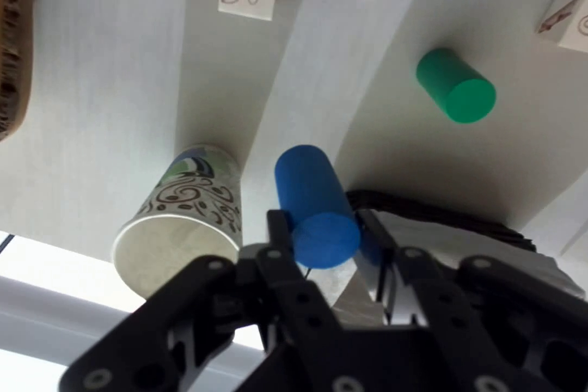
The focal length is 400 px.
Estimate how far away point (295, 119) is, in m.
0.31
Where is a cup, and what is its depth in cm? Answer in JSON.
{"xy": [184, 226], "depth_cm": 25.6}
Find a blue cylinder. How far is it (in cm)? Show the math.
Position in the image: (314, 204)
Opposite edges: (287, 214), (345, 197)
Apparent span = √((345 - 287)² + (214 - 197)²) = 60 px
Physical span ≈ 2.5 cm
Distance from the camera = focal length × physical span / apparent span = 400 × 2.5 / 60 = 16.7 cm
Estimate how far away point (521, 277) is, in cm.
11.4
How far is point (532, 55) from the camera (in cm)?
27.2
